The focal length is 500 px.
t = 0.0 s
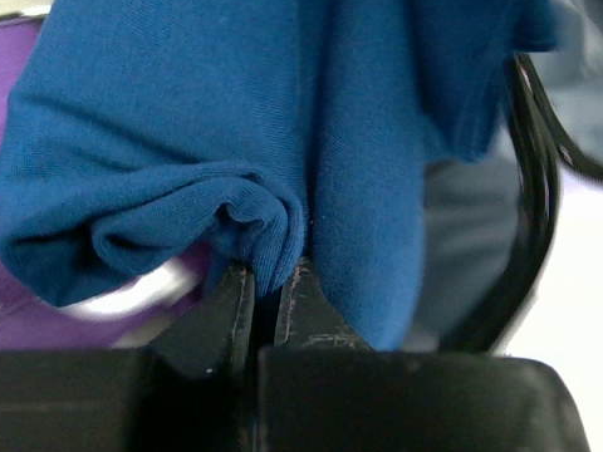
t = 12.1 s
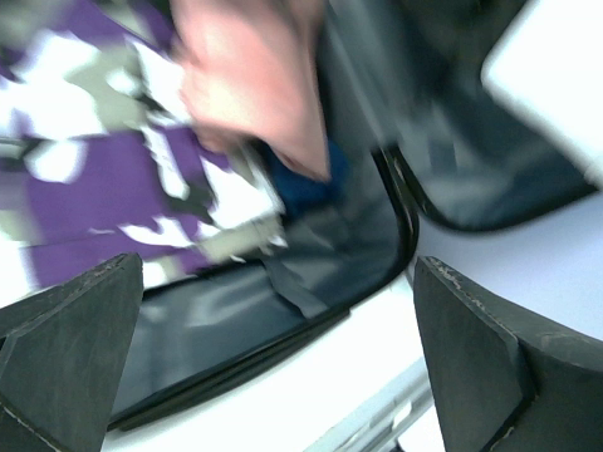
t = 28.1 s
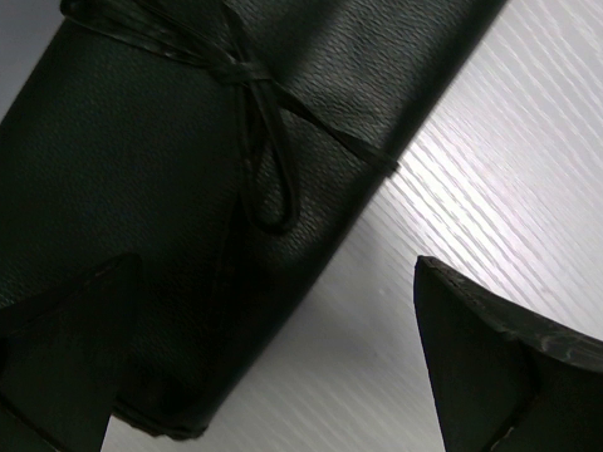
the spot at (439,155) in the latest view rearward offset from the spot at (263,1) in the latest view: 29 millimetres
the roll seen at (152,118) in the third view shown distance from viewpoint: 162 millimetres
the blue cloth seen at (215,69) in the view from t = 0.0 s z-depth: 121 millimetres
